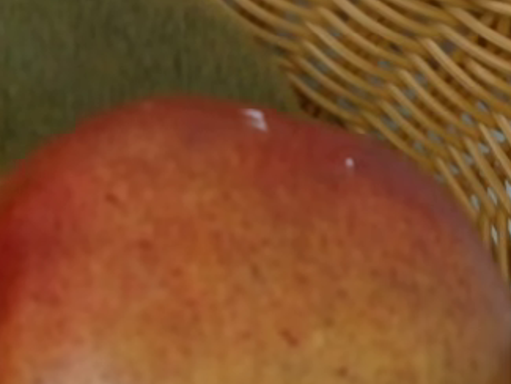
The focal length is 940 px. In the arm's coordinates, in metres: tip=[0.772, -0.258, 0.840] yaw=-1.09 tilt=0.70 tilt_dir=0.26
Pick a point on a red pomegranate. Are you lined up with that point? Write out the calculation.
Red pomegranate: pixel (216, 299)
Going straight down, the gripper lands at: (210, 359)
Offset right in the image ~ -0.006 m
Offset up in the image ~ 0.004 m
Image right, in the arm's axes = (cos(yaw), sin(yaw)) = (cos(-1.09), sin(-1.09)) = (0.462, -0.887)
Image up, in the arm's axes = (-sin(yaw), cos(yaw)) = (0.887, 0.462)
Move = offset right * image right + offset up * image up = -0.006 * (0.462, -0.887) + 0.004 * (0.887, 0.462) = (0.001, 0.007) m
New position = tip + move = (0.772, -0.258) + (0.001, 0.007) = (0.773, -0.251) m
Length of the move = sqrt(0.001**2 + 0.007**2) = 0.007 m
Lined up (within 0.02 m)? 0.007 < 0.02, so yes
